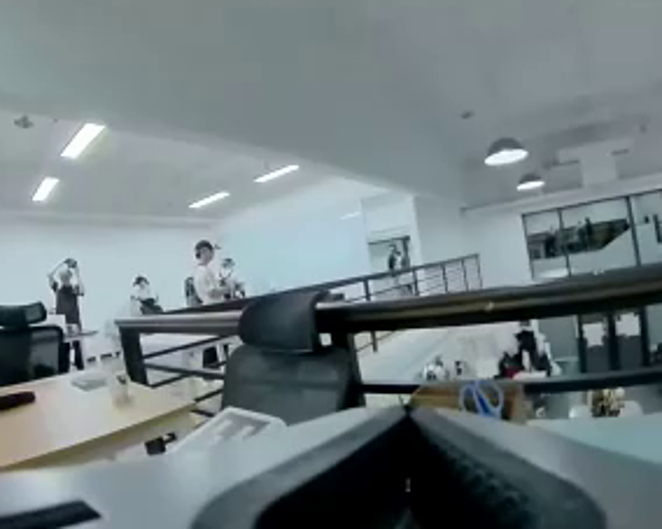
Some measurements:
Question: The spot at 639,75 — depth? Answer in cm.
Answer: Around 334.3 centimetres.

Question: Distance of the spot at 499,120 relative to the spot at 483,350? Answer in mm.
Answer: Around 5089 millimetres.

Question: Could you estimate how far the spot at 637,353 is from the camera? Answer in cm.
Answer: Around 585.0 centimetres.

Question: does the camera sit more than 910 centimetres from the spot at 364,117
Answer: No.

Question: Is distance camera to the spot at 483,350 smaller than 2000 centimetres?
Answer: Yes.

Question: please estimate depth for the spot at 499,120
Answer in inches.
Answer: Around 194.7 inches.

